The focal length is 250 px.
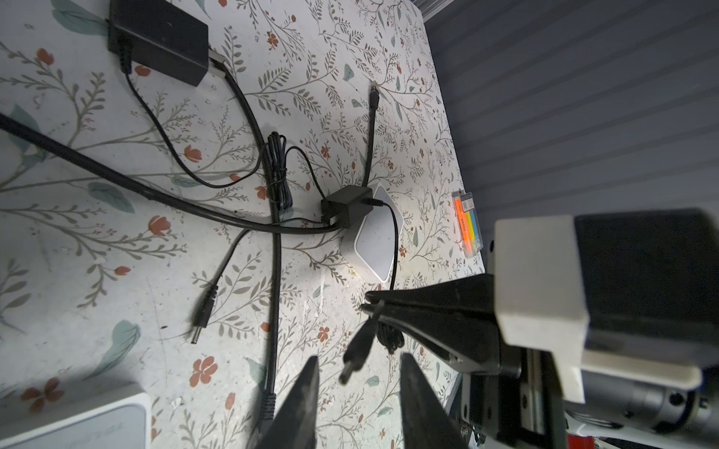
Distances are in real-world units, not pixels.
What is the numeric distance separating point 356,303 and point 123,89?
25.5 centimetres

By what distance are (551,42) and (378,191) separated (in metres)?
0.54

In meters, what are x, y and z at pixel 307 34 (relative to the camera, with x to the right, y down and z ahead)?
(-0.061, -0.209, 0.296)

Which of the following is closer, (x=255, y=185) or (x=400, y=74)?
(x=255, y=185)

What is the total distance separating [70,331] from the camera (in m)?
0.13

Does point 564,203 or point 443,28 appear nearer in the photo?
point 564,203

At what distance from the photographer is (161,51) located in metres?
0.16

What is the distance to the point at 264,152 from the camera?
222 millimetres

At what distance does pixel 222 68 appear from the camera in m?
0.21

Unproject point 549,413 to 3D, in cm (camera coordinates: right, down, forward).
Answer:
(8.5, 7.9, 11.3)

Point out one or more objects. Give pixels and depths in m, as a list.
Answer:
- switch box (78, 422): 0.113 m
- black barrel plug (360, 346): 0.100 m

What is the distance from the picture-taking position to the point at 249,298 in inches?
7.81

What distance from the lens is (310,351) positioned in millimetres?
233

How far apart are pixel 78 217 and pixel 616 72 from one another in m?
0.79

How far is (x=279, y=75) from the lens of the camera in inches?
10.06

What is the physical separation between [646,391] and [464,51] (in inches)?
27.84

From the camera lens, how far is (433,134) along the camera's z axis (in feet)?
1.82

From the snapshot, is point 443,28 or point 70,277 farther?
point 443,28
